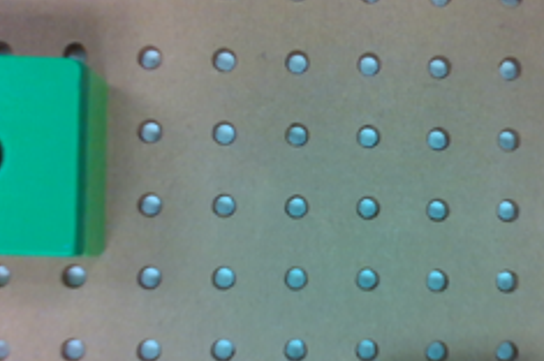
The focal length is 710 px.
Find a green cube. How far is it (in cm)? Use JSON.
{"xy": [49, 102], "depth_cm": 21.6}
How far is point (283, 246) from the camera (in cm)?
25.0
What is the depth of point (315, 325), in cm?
25.1
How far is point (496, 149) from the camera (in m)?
0.255
